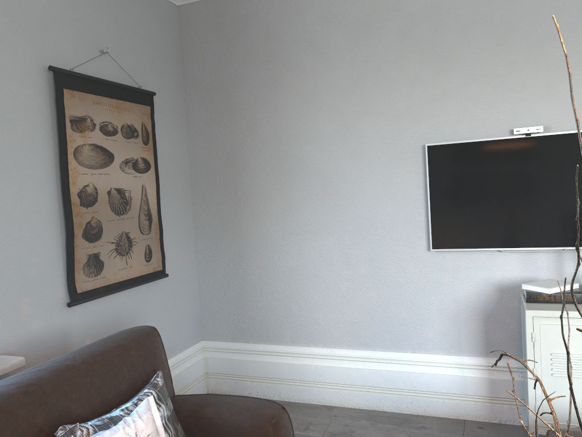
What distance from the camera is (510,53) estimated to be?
2690 mm

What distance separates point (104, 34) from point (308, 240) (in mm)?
1663

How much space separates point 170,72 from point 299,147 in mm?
998

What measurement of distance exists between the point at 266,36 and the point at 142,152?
107 cm

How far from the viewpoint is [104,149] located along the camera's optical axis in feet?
8.69

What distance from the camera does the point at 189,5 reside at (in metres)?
3.38

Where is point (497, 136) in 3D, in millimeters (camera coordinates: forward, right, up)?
(2741, 1120, 429)

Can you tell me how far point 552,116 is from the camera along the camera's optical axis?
2639 millimetres

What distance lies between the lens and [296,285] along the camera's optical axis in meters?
3.23

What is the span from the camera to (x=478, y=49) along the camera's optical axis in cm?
275

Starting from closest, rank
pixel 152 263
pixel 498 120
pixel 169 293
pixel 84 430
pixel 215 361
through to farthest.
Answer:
pixel 84 430 < pixel 498 120 < pixel 152 263 < pixel 169 293 < pixel 215 361

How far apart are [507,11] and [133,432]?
265 cm

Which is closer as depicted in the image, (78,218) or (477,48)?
(78,218)

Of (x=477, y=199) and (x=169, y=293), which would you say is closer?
(x=477, y=199)

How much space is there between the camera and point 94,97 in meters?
2.58

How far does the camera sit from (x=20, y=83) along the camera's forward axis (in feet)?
7.33

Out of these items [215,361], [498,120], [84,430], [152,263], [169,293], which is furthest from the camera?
[215,361]

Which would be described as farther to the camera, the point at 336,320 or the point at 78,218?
the point at 336,320

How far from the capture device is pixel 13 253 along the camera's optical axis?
2.17 meters

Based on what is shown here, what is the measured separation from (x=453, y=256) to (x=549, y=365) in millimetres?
789

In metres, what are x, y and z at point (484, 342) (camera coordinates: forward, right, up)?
(2.84, 1.09, -0.71)

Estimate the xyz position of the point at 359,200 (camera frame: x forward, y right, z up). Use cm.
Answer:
(304, 41, 9)

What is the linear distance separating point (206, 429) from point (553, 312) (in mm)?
1567
